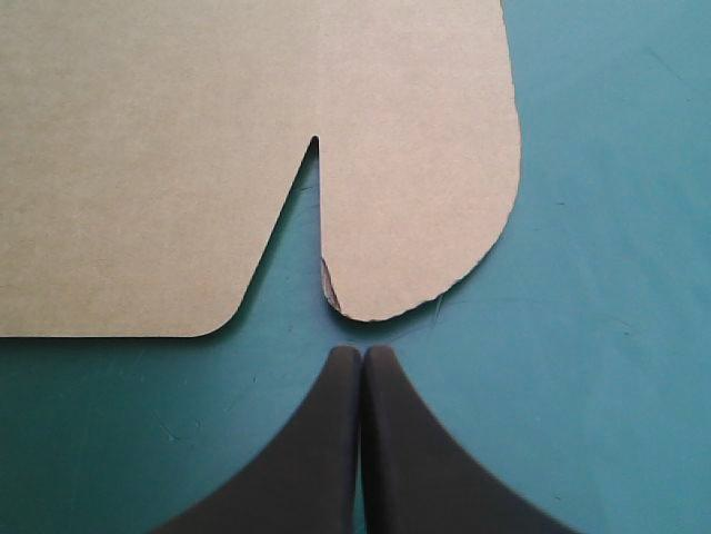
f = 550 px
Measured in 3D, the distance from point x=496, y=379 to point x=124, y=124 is 20.0 cm.
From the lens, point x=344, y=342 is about 21.9 cm away.
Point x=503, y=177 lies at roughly 25.0 cm from the camera.
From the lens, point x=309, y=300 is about 22.6 cm away.
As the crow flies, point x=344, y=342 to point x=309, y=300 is 2.3 cm.
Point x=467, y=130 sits 25.9 cm from the camera.
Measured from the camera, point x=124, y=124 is 25.8 cm away.
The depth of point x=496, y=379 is 21.5 cm.
